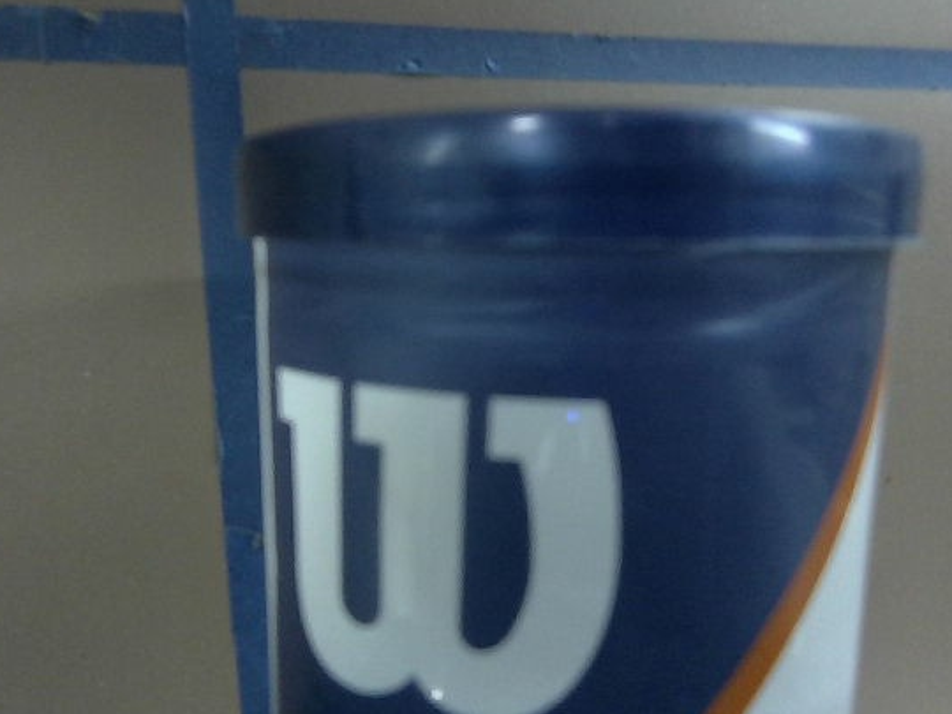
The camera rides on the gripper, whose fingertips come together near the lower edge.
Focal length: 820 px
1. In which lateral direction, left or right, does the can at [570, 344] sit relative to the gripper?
From the hand's current position, the can at [570, 344] is to the right.
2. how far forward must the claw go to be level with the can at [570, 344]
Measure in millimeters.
In the pointing direction, the distance still to close between the jaws and the can at [570, 344] is 26 mm.
